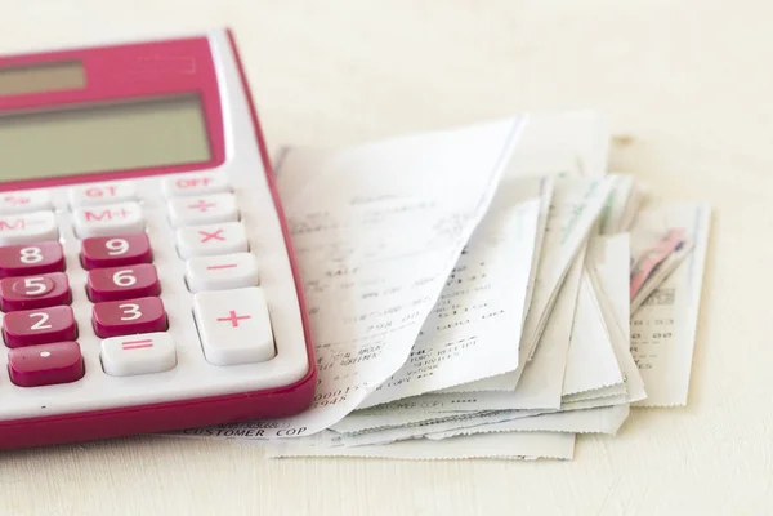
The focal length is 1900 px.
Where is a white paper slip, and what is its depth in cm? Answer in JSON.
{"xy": [381, 248], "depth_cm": 39.4}
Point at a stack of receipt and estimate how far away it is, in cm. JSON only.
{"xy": [485, 293], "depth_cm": 36.9}
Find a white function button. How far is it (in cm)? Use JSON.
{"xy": [233, 327], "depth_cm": 34.7}
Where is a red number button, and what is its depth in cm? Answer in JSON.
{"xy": [129, 317], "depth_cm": 34.8}
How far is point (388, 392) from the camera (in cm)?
34.8
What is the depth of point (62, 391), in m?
0.335
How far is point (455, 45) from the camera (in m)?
0.510
